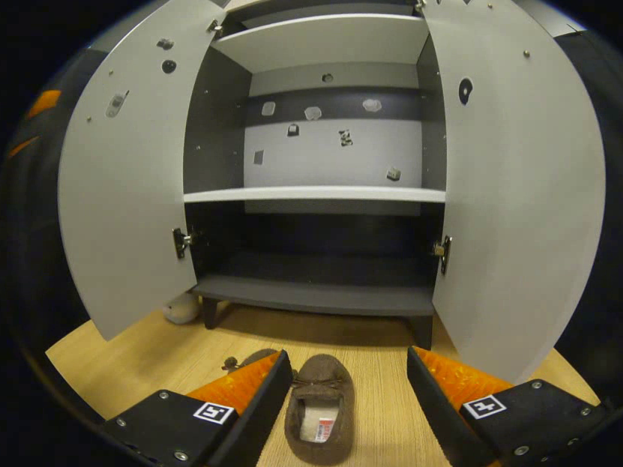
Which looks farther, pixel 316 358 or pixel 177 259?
pixel 177 259

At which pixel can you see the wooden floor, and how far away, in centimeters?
[163,354], 39.2 centimeters

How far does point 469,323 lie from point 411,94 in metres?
0.69

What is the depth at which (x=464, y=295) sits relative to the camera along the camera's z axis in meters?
0.25

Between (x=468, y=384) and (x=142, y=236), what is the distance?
0.45m

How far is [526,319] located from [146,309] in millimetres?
502

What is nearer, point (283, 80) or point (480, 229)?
point (480, 229)

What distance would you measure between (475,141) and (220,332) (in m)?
0.63

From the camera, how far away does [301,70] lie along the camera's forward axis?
60.4cm

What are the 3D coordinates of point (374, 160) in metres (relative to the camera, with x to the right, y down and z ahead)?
(0.174, -0.237, 0.638)

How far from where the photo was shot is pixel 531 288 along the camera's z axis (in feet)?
0.41

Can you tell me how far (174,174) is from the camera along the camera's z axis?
0.40 metres

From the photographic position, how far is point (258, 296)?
16.71 inches

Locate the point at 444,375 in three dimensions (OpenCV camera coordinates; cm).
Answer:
(6.7, 8.5, 9.0)

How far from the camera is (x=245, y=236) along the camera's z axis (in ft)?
2.42

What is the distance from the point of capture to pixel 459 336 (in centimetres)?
24.5

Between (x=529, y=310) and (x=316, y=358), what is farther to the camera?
(x=316, y=358)

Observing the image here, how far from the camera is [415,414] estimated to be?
0.24m

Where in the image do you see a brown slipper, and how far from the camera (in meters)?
(320,406), 0.245 meters

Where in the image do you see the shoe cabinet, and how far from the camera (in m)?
(312, 294), 0.427 m
